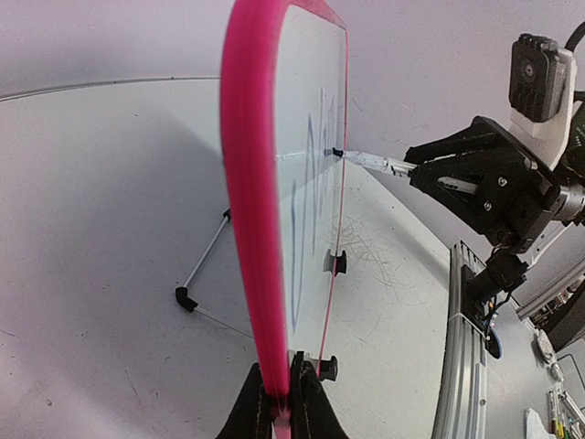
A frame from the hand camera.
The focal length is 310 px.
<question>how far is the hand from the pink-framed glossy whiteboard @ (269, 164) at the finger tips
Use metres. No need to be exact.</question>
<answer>It measures 0.08 m.</answer>
